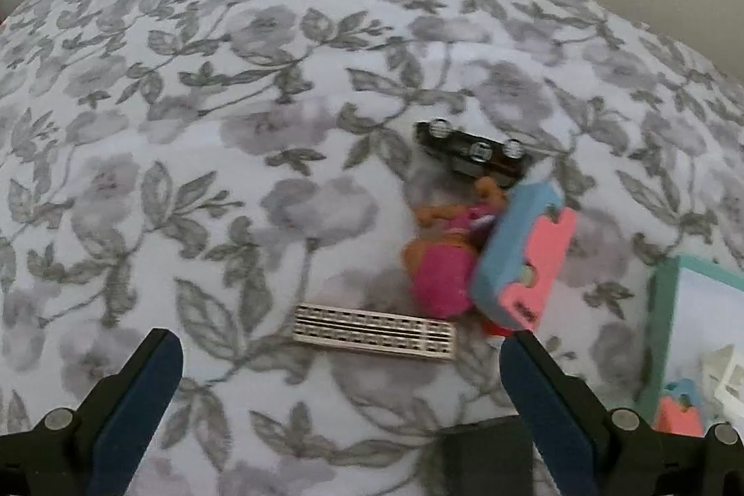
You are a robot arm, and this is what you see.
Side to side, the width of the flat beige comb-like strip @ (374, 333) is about 21 millimetres.
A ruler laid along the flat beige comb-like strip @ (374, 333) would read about 81 millimetres.
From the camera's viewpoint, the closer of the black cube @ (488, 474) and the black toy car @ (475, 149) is the black cube.
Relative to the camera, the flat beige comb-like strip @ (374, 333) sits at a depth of 195 millimetres.
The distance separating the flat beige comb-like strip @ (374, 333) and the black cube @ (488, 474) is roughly 88 millimetres.
